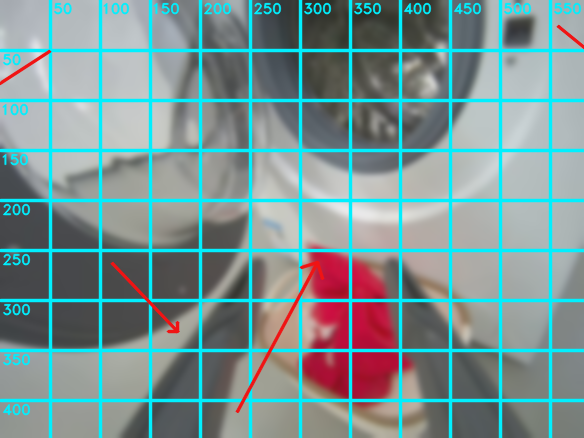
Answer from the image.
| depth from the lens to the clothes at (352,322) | 0.398m |
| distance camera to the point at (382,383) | 0.420m |
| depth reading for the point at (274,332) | 0.482m |
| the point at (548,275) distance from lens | 0.315m |
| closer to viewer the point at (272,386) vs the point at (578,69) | The point at (578,69) |
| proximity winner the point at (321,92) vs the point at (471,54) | The point at (471,54) |
